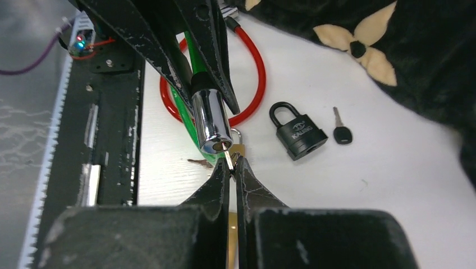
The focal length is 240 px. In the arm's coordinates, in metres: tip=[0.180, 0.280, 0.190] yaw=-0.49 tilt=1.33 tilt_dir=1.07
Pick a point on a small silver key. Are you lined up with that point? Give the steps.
Small silver key: pixel (227, 154)
Going straight down, the gripper lands at: (231, 207)
Gap right in the picture ≈ -0.005 m
Gap up in the picture ≈ 0.002 m
Picture right, in the arm's axes = (cos(yaw), sin(yaw)) = (cos(-0.49), sin(-0.49)) = (0.882, -0.471)
Picture up, in the arm's axes = (-sin(yaw), cos(yaw)) = (0.471, 0.882)
Move = gap right × picture right + gap up × picture up = -0.005 × (0.882, -0.471) + 0.002 × (0.471, 0.882) = (-0.003, 0.004) m
Target = tip + move = (0.180, 0.280) + (-0.003, 0.004) = (0.177, 0.284) m
Distance to move = √((-0.003)² + 0.004²) = 0.005 m
Lined up (within 0.02 m)? 0.005 < 0.02, so yes
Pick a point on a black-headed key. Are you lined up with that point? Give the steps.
Black-headed key: pixel (341, 134)
Going straight down, the gripper lands at: (231, 207)
Gap right in the picture ≈ 0.159 m
Gap up in the picture ≈ 0.103 m
Picture right, in the arm's axes = (cos(yaw), sin(yaw)) = (cos(-0.49), sin(-0.49)) = (0.882, -0.471)
Picture up, in the arm's axes = (-sin(yaw), cos(yaw)) = (0.471, 0.882)
Move = gap right × picture right + gap up × picture up = 0.159 × (0.882, -0.471) + 0.103 × (0.471, 0.882) = (0.189, 0.016) m
Target = tip + move = (0.180, 0.280) + (0.189, 0.016) = (0.369, 0.296) m
Distance to move = √(0.189² + 0.016²) = 0.190 m
Lined up (within 0.02 m)? 0.190 ≥ 0.02, so no
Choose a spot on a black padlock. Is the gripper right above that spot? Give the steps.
Black padlock: pixel (298, 134)
Going straight down, the gripper lands at: (231, 207)
Gap right in the picture ≈ 0.089 m
Gap up in the picture ≈ 0.092 m
Picture right, in the arm's axes = (cos(yaw), sin(yaw)) = (cos(-0.49), sin(-0.49)) = (0.882, -0.471)
Picture up, in the arm's axes = (-sin(yaw), cos(yaw)) = (0.471, 0.882)
Move = gap right × picture right + gap up × picture up = 0.089 × (0.882, -0.471) + 0.092 × (0.471, 0.882) = (0.122, 0.039) m
Target = tip + move = (0.180, 0.280) + (0.122, 0.039) = (0.302, 0.319) m
Distance to move = √(0.122² + 0.039²) = 0.128 m
Lined up (within 0.02 m)? 0.128 ≥ 0.02, so no
